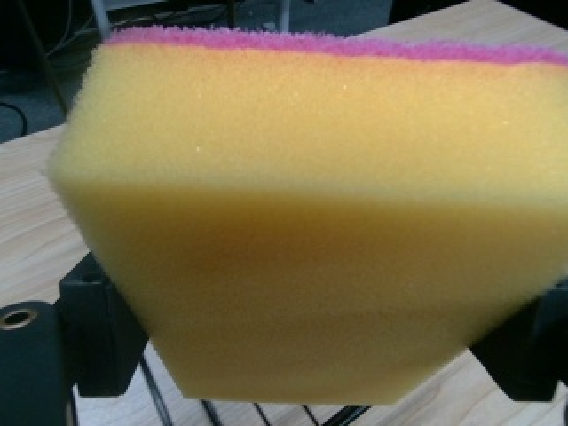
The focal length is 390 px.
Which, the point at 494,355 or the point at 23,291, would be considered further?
the point at 23,291

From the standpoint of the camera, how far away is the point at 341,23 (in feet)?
6.570

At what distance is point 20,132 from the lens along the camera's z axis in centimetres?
122.1

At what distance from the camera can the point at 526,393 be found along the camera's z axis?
7.6 cm

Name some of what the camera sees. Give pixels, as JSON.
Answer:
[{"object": "sponge", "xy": [338, 220]}]

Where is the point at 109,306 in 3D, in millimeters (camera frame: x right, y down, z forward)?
(-32, 17, 67)

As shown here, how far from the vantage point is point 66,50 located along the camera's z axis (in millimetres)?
1572

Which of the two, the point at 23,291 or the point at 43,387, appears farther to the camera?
the point at 23,291

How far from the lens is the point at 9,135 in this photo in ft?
3.951

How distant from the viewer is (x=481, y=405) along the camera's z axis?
0.686 ft

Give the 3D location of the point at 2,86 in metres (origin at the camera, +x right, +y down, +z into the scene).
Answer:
(-1.064, -0.481, 1.375)

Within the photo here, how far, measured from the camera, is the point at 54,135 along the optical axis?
1.041 ft

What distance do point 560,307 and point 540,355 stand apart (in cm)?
1.0

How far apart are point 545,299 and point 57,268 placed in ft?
0.840

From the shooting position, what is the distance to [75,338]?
69 millimetres

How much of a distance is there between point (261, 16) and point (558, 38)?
175.2cm

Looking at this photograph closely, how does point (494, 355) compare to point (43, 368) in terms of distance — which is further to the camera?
point (494, 355)
